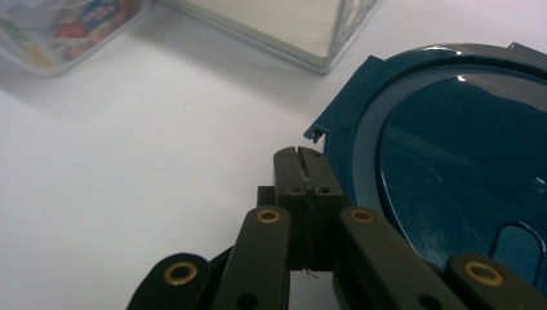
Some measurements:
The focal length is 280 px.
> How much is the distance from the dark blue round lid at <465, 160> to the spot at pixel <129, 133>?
190 mm
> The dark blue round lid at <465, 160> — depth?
105 mm
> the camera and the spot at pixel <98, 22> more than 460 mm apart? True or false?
false
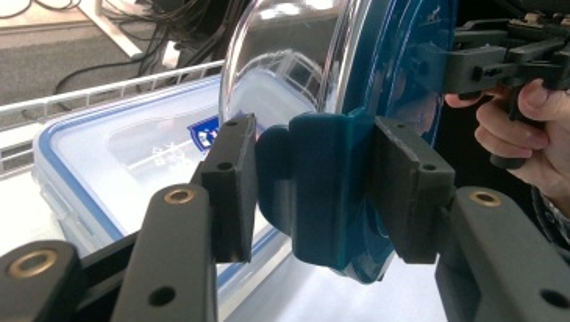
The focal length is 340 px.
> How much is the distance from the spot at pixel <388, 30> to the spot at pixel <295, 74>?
39 mm
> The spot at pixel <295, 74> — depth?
135 mm
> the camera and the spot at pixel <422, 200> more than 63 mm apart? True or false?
true
